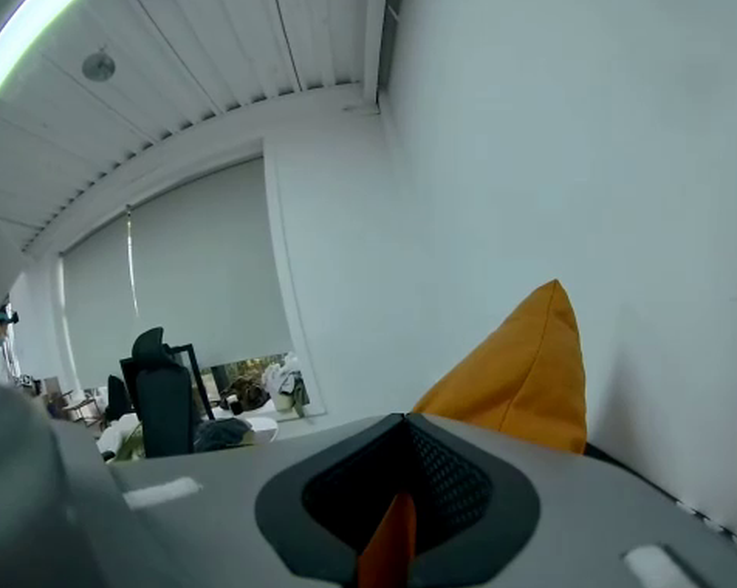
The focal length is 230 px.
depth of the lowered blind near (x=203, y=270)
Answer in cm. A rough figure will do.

197 cm

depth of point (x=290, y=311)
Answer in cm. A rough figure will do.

177 cm

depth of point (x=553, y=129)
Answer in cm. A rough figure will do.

32 cm

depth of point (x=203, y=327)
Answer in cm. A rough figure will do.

199 cm

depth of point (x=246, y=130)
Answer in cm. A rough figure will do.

179 cm

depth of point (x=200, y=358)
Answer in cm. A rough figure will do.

200 cm

